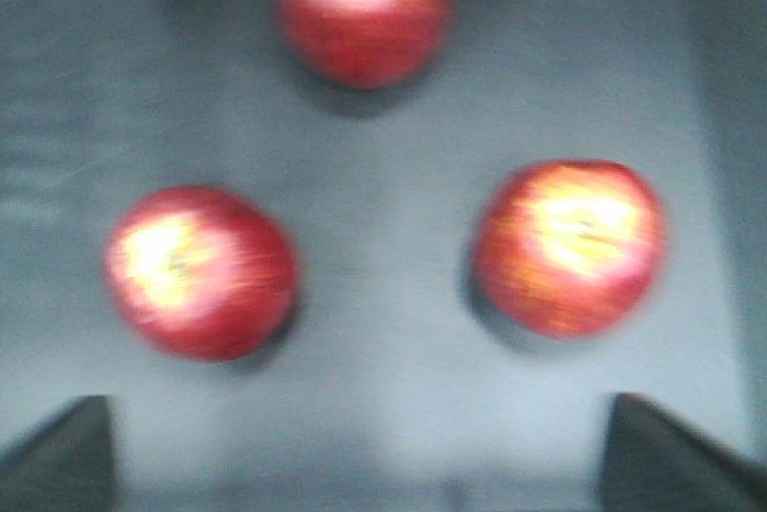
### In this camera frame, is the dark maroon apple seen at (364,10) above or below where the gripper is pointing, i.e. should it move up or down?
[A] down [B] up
[B]

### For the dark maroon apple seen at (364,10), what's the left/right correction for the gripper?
5 millimeters to the right

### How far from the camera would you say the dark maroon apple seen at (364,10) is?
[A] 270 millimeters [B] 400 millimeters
[A]

